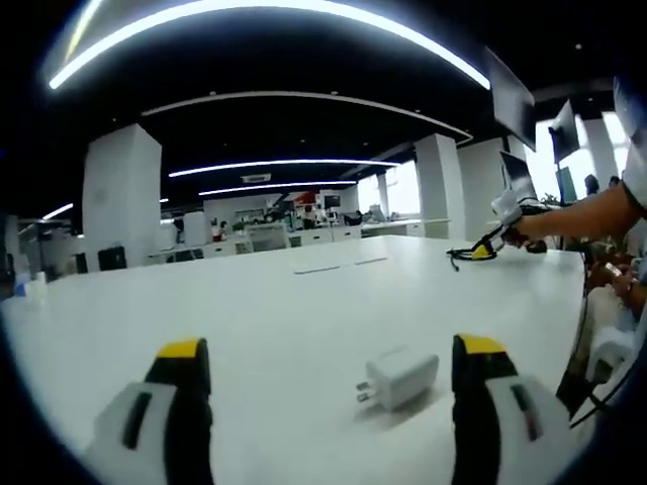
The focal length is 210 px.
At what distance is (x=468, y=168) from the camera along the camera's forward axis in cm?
446.1

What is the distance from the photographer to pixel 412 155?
540.9 cm

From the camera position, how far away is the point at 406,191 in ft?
19.062

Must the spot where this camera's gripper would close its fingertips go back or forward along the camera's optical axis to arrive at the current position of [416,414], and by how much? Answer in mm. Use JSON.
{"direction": "back", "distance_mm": 19}

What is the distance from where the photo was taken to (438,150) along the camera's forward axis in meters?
3.828

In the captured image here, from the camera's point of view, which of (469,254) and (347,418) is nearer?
(347,418)

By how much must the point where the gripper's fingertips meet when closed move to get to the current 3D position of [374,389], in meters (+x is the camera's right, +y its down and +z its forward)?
(0.037, 0.058, 0.001)

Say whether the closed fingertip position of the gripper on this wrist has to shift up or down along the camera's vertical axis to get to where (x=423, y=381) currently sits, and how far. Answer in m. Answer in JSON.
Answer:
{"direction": "down", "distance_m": 0.051}

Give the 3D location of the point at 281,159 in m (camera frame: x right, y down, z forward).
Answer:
(-1.138, -2.060, 4.956)

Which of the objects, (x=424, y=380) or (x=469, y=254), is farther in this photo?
(x=469, y=254)

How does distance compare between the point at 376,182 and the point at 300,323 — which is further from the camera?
the point at 376,182

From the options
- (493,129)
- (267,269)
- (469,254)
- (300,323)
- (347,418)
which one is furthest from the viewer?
(493,129)

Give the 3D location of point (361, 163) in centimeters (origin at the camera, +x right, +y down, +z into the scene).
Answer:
(96.5, -221.6, 568.0)

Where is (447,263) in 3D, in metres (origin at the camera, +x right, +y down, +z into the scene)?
(0.330, 0.059, 0.517)

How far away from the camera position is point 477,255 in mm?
468

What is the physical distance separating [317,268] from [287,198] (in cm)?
556.8

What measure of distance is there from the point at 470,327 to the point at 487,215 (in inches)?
216.32

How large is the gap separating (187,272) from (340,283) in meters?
0.635

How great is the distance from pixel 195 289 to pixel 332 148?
4.949 metres

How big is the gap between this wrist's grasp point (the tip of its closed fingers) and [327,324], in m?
0.167

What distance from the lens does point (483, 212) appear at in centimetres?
423.8

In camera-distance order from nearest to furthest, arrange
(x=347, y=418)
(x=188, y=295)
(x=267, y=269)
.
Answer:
(x=347, y=418)
(x=188, y=295)
(x=267, y=269)

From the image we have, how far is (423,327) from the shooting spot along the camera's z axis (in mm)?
231

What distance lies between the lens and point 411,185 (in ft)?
18.470

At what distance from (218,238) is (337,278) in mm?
2685

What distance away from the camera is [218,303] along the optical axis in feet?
1.243

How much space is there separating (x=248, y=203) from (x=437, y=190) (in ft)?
15.966
